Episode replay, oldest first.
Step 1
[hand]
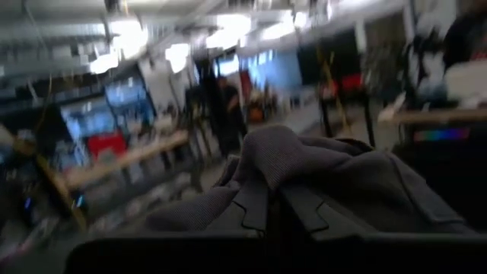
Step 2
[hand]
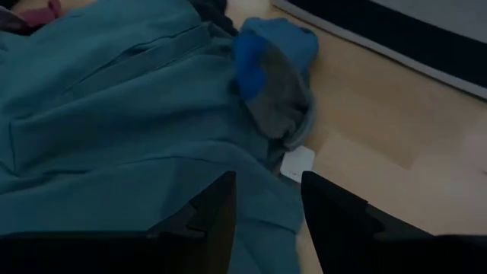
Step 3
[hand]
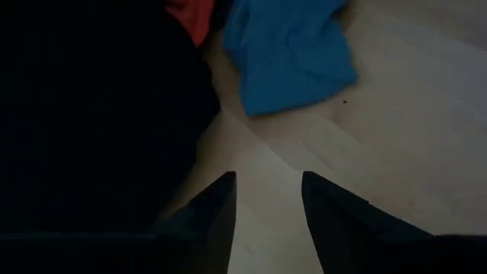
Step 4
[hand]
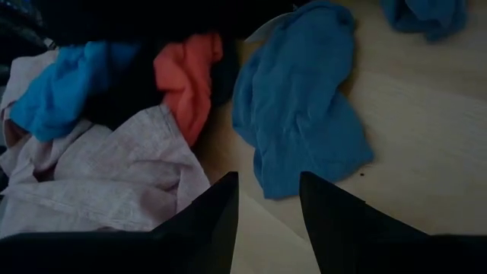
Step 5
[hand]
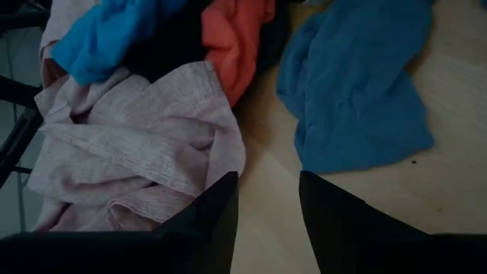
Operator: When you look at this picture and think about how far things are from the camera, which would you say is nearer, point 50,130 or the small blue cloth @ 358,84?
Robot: the small blue cloth @ 358,84
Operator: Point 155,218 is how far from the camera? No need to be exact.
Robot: 0.2 m
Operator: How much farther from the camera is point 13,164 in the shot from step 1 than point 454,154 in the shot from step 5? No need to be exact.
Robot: 2.6 m
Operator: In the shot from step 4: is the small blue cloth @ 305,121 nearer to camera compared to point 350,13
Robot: yes
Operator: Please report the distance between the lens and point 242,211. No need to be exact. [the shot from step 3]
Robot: 0.2 m
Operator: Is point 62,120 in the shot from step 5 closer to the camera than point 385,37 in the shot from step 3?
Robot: no
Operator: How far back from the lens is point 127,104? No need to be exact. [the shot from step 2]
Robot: 0.2 m
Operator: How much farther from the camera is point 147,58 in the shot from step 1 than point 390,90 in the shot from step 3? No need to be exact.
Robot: 4.3 m
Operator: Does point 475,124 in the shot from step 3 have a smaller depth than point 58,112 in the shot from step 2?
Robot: yes
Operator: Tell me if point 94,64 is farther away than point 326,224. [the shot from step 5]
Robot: yes
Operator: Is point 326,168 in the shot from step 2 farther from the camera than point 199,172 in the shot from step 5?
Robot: yes
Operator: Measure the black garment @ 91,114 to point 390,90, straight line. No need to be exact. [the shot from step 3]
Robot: 0.2 m
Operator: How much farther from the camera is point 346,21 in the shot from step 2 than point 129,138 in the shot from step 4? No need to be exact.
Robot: 0.1 m
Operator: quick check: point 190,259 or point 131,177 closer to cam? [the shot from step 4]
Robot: point 190,259
